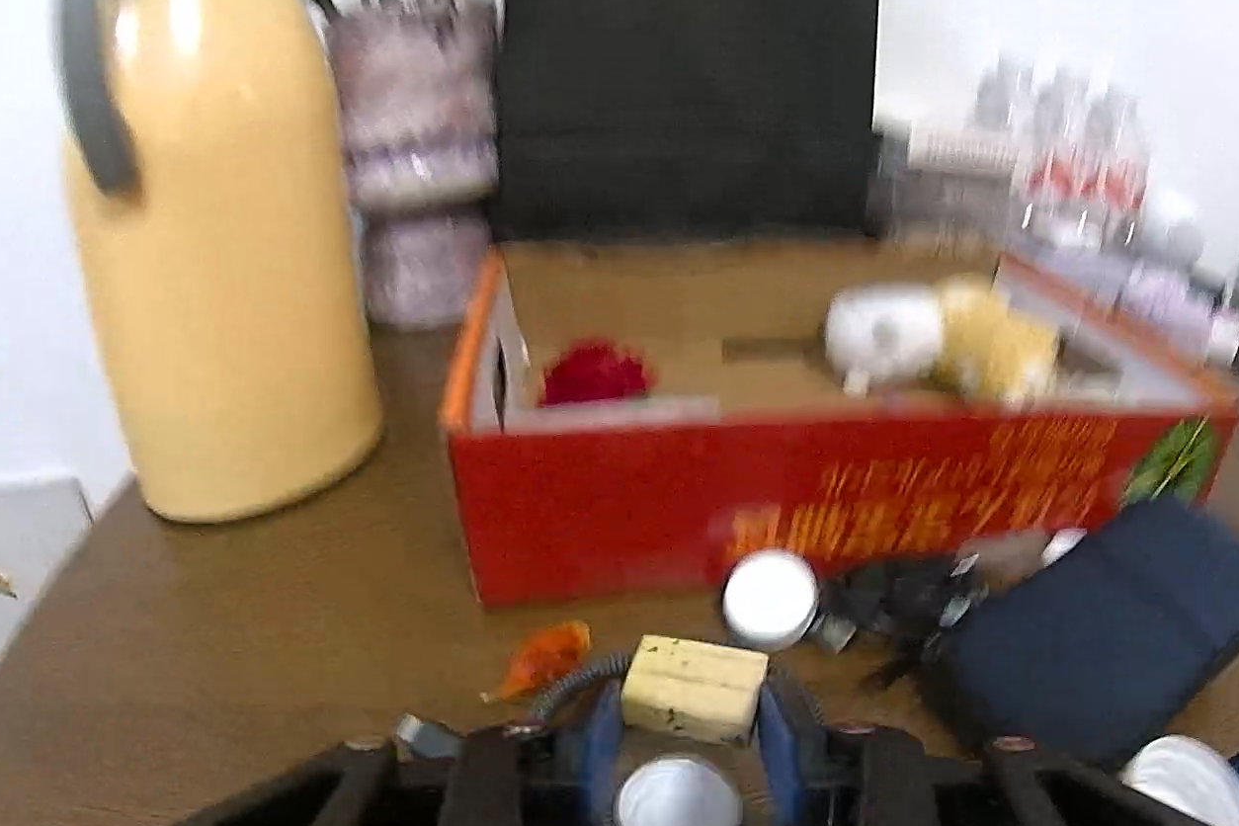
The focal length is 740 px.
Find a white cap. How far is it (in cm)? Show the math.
Pixel: (774, 591)
Edge pixels: (727, 582), (814, 617)
Size in pixels = sqrt((814 - 727)**2 + (617 - 582)**2) = 94 px
Real size ~ 3.0 cm
Distance = focal length * real size / size in pixels = 740 * 3.0 / 94 = 23.6 cm
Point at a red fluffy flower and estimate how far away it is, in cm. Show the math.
Pixel: (592, 372)
Edge pixels: (544, 375), (647, 364)
Size in pixels = sqrt((647 - 544)**2 + (375 - 364)**2) = 104 px
Real size ~ 5.0 cm
Distance = focal length * real size / size in pixels = 740 * 5.0 / 104 = 35.6 cm
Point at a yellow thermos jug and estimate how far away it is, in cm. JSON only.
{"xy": [207, 198], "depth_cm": 21.7}
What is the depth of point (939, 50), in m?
0.50
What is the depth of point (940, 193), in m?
0.46
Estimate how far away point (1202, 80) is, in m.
0.51
